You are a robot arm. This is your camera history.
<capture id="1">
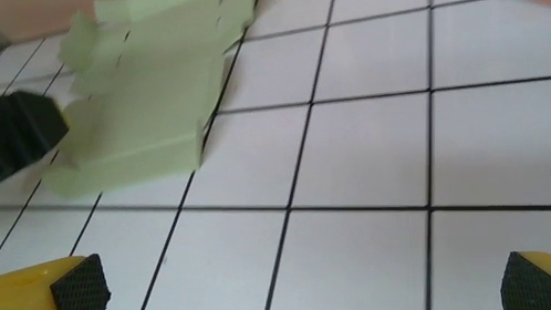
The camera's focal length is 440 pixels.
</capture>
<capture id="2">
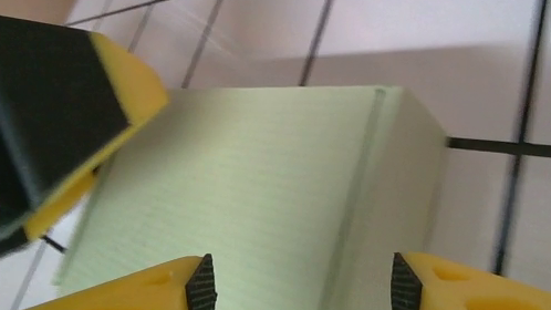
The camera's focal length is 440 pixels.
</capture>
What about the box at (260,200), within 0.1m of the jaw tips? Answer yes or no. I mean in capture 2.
yes
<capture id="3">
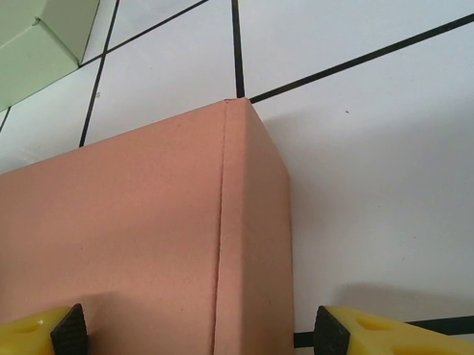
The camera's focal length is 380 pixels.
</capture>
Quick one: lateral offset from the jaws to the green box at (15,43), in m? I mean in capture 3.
0.125m left
